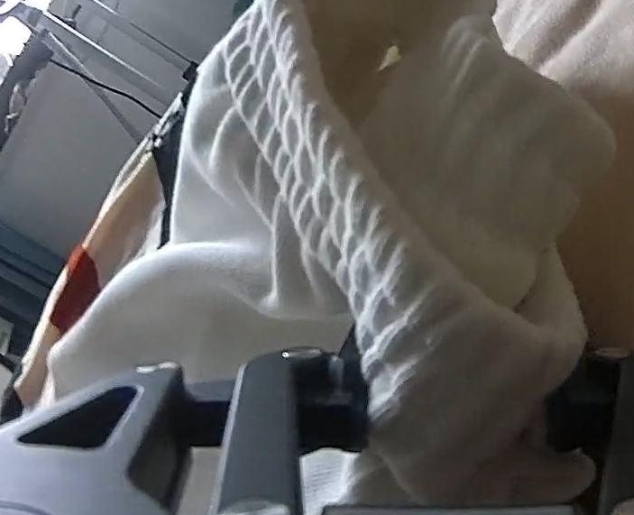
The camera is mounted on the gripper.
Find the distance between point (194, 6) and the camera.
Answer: 171.9 cm.
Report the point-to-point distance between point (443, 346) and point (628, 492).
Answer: It comes to 4.4 cm.
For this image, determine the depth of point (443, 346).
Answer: That's 10.2 cm.
